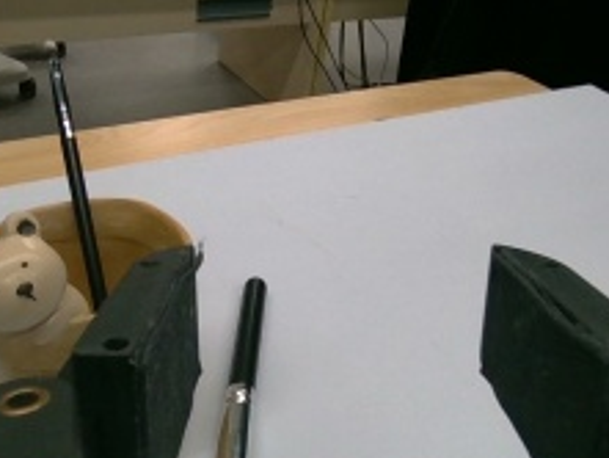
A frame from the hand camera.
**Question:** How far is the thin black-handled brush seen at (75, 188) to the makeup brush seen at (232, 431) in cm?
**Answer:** 11.1

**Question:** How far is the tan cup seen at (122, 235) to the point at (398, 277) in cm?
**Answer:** 16.7

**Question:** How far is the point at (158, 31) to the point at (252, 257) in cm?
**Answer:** 128.2

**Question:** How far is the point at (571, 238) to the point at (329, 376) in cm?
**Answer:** 21.7

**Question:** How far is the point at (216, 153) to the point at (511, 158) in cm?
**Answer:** 23.5

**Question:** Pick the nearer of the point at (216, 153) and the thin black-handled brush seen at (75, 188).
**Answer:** thin black-handled brush seen at (75, 188)

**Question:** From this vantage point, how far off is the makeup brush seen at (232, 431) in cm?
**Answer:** 23.1

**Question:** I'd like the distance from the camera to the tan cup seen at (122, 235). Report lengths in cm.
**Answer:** 23.7

